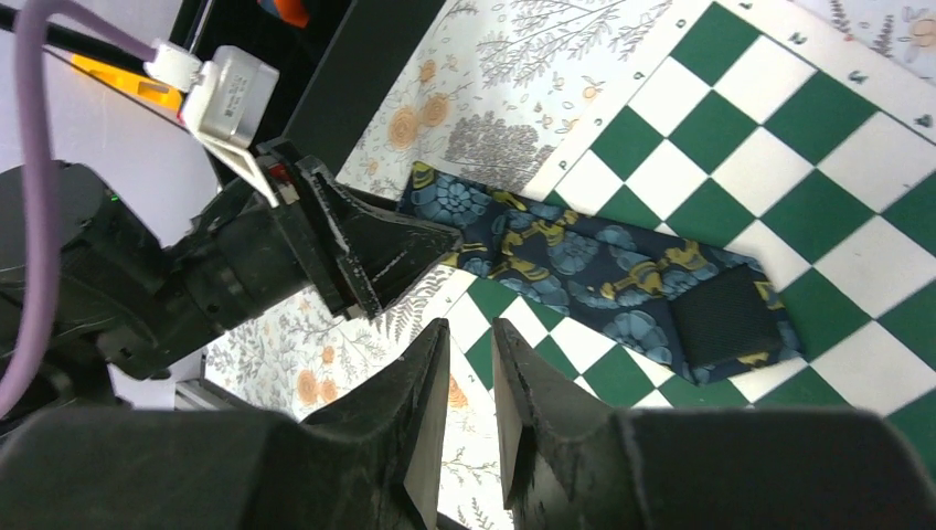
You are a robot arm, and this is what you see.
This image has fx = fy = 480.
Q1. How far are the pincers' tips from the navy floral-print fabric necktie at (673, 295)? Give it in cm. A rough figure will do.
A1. 18 cm

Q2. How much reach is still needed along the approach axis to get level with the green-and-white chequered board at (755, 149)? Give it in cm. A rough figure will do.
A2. 14 cm

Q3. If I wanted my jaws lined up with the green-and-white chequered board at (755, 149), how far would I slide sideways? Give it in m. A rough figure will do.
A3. Right by 0.16 m

